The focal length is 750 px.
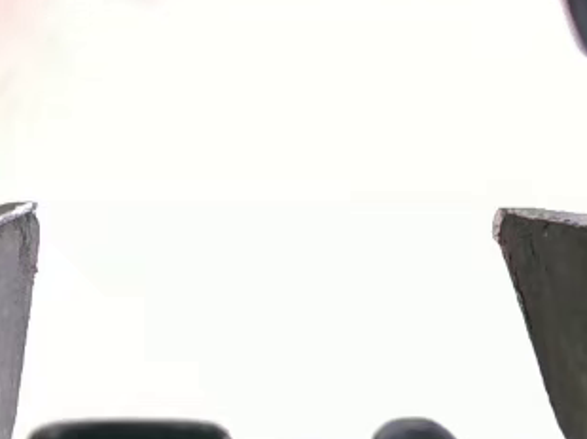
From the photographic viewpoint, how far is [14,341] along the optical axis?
3.73 inches

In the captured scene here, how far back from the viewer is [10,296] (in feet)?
0.313

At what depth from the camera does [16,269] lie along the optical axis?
0.101 metres

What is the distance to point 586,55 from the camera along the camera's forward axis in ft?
2.190

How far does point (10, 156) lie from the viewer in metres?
0.133

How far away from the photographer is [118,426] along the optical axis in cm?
5.6

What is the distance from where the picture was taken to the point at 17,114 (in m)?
0.135

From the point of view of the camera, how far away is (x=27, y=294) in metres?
0.110

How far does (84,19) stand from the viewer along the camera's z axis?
15.0 centimetres
